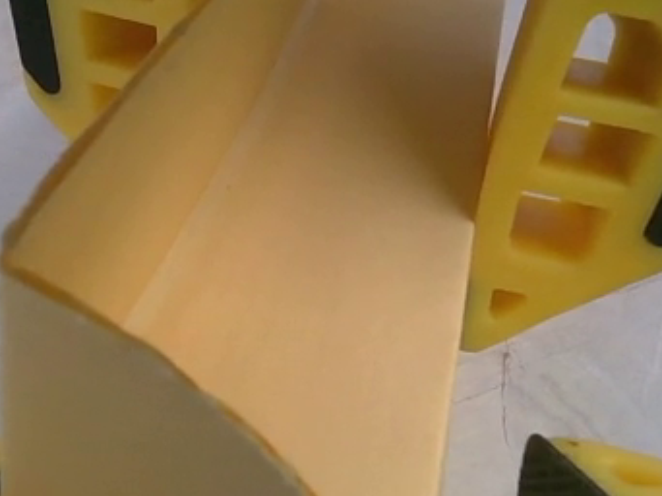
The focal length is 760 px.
Operator: Is point [535, 469] further back in the scene than point [74, 190]?
a: Yes
b: No
Robot: a
Operator: What is the depth value of point [401, 343]?
a: 1.9 centimetres
b: 8.3 centimetres
c: 3.9 centimetres
d: 0.9 centimetres
Robot: b
Operator: So how far away from us is point [482, 219] in this picture?
a: 19.3 centimetres
b: 9.7 centimetres
c: 76.8 centimetres
d: 38.5 centimetres
Robot: b
Operator: Point [564, 283] closer than 5.5 centimetres to the lens?
a: No
b: Yes
Robot: a
Operator: Please tell me the depth of point [362, 231] as seen from the camera.
a: 15.4 centimetres
b: 5.5 centimetres
c: 9.2 centimetres
Robot: c
Operator: How far apart are point [74, 190] and point [482, 219] in real space, point to point?
a: 5.3 centimetres
b: 3.8 centimetres
Robot: a
Operator: Please give distance of point [535, 469] from point [564, 140].
a: 4.0 centimetres
b: 8.0 centimetres
Robot: a
